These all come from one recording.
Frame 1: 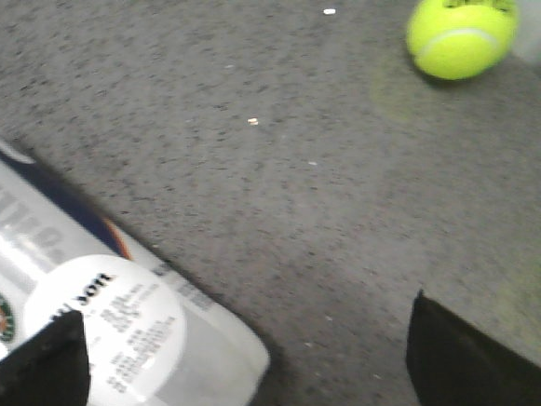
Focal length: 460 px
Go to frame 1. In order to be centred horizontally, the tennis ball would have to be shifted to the left.
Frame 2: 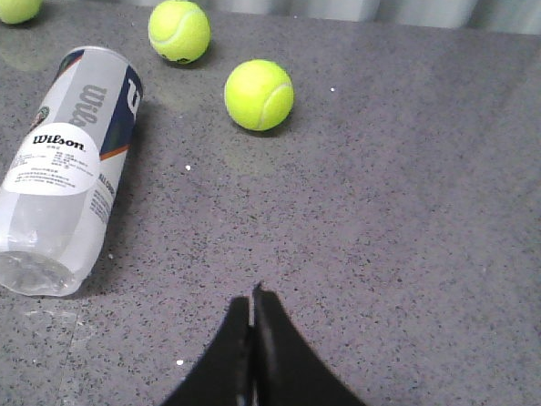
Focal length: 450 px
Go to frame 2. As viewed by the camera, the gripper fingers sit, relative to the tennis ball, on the right.
